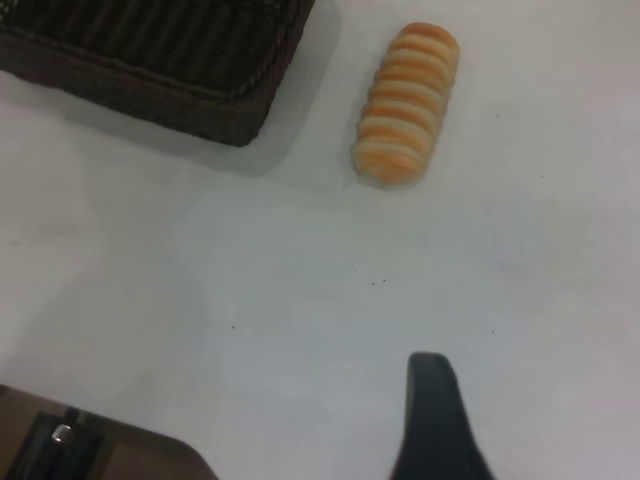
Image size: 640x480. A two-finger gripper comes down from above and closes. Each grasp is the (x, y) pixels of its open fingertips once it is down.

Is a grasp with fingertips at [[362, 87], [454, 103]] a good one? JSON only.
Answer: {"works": true}

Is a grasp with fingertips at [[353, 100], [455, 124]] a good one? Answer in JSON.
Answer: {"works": true}

